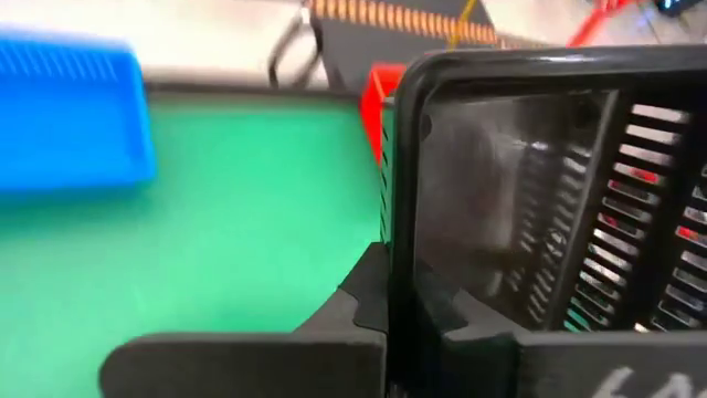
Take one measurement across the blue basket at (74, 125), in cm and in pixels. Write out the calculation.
Actual size ≈ 11.4 cm
Edges: (77, 41), (77, 187)
Size in pixels = 187 − 41 = 146 px
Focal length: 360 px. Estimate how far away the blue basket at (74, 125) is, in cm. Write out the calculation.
Depth = focal length × actual size ÷ size in pixels = 360 × 11.4 ÷ 146 = 28.1 cm
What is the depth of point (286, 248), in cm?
36.9
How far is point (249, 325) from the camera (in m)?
0.325
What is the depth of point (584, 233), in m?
0.181
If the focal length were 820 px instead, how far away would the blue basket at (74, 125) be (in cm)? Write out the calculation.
Depth = focal length × actual size ÷ size in pixels = 820 × 11.4 ÷ 146 = 64.0 cm
